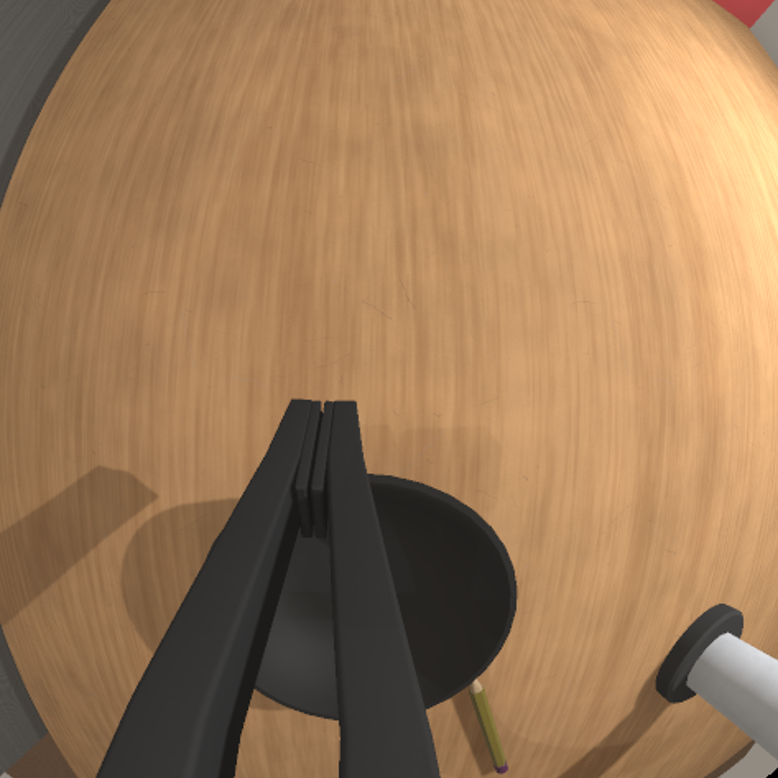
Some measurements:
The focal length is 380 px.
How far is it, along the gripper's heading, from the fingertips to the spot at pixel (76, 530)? 1.2 cm.
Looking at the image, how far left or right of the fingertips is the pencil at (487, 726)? 8.9 cm to the right.
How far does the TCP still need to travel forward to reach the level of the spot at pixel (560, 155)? 13.3 cm.
